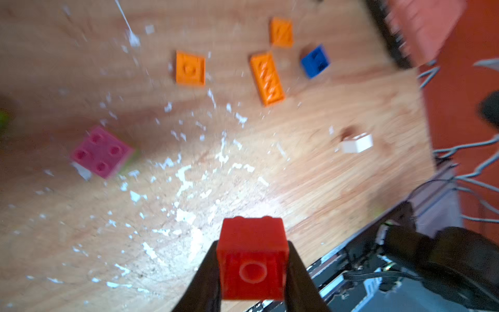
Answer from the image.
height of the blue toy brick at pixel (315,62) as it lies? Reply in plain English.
Its top is 2.5 centimetres up.

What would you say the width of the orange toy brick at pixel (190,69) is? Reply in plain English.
It measures about 3.3 centimetres.

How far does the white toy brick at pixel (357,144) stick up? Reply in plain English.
It stands 3.2 centimetres high.

